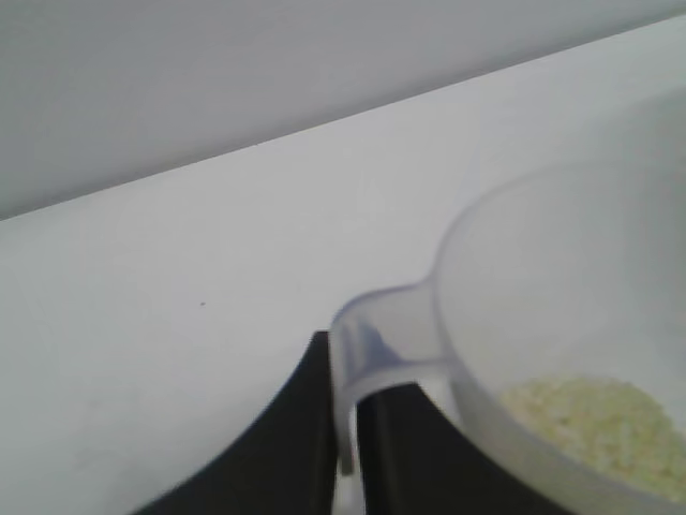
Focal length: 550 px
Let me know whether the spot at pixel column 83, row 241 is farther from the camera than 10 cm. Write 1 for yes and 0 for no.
1
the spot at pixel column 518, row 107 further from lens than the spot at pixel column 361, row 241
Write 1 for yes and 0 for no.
1
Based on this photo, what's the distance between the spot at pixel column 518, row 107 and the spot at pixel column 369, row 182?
9.9 cm
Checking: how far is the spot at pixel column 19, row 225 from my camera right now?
28.4 cm
